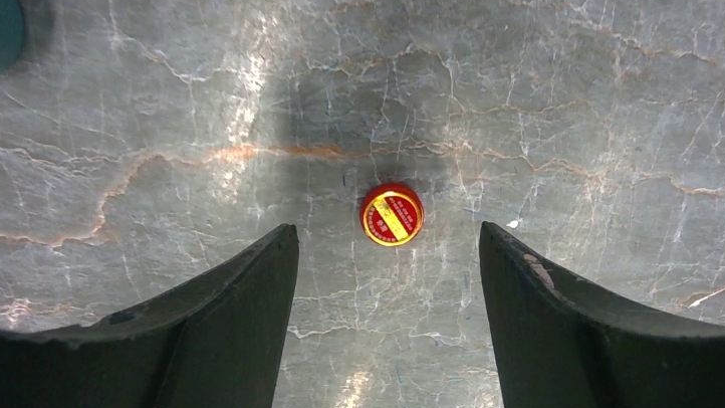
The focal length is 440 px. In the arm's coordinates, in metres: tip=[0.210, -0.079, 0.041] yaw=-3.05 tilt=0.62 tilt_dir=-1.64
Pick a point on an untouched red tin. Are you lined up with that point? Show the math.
Untouched red tin: pixel (393, 209)
Spot straight below the gripper: (380, 210)
Error right in the image: about 0.005 m
Error up in the image: about 0.000 m
Image right, in the arm's axes = (cos(yaw), sin(yaw)) = (cos(-3.05), sin(-3.05)) = (-0.996, -0.091)
Image up, in the arm's axes = (-sin(yaw), cos(yaw)) = (0.091, -0.996)
Move = error right * image right + error up * image up = 0.005 * (-0.996, -0.091) + 0.000 * (0.091, -0.996) = (-0.005, 0.000) m
New position = tip + move = (0.210, -0.079) + (-0.005, 0.000) = (0.205, -0.079) m
Distance to move = sqrt((-0.005)^2 + 0.000^2) = 0.005 m
Lined up (within 0.02 m)? 0.005 < 0.02, so yes
